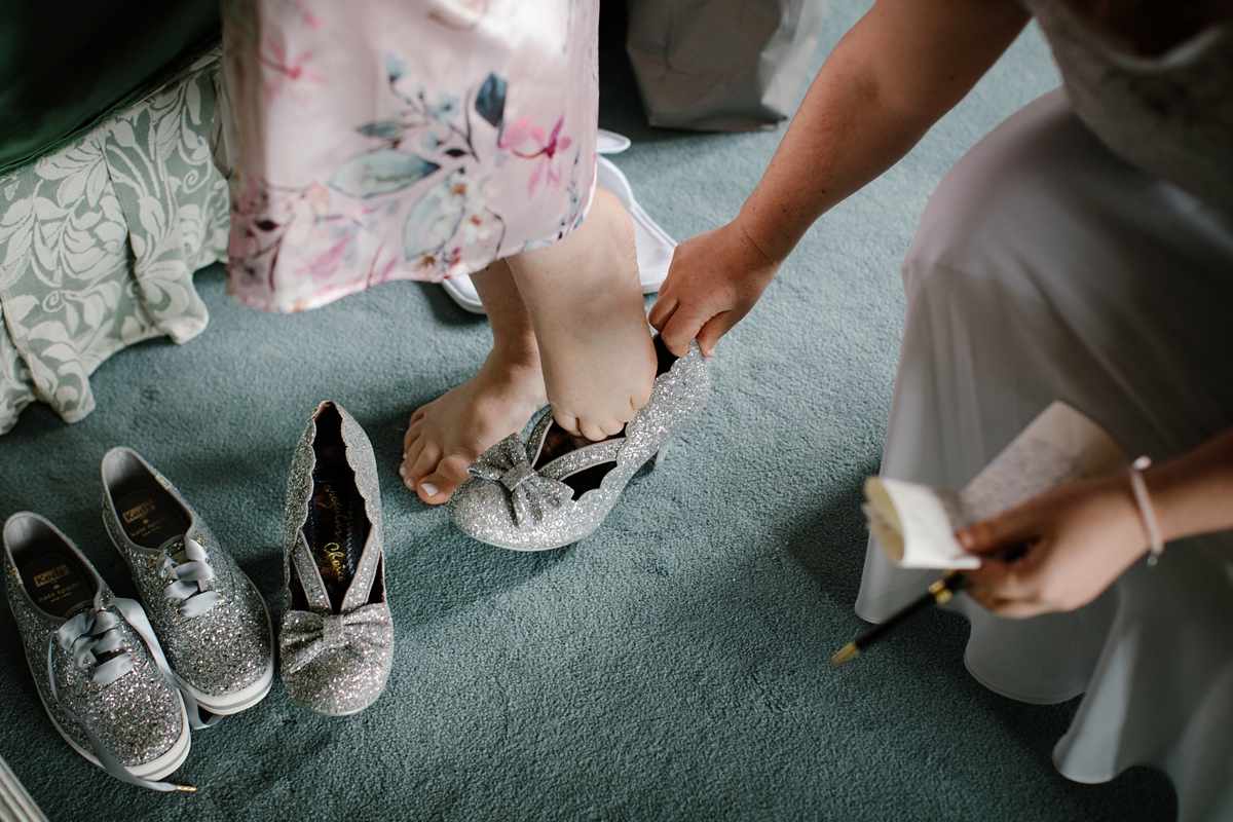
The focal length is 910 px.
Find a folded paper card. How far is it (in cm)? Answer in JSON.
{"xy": [988, 493], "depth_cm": 53.9}
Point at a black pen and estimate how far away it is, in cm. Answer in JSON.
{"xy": [925, 601], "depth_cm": 51.5}
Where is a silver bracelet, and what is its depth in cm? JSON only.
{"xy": [1146, 508], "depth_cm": 48.4}
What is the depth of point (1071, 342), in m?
0.581
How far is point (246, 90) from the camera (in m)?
0.524
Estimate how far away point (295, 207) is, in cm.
54.8
